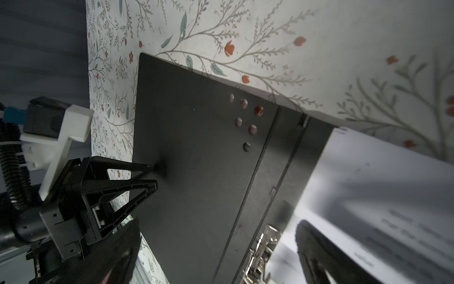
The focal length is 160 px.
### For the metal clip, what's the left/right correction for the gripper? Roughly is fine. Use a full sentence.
Relative to the jaws, the side-to-side position of the metal clip is 3 cm to the right.

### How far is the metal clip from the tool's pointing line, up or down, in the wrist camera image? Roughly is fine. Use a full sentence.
The up/down move of the end effector in its own frame that lines it up with the metal clip is 8 cm down.

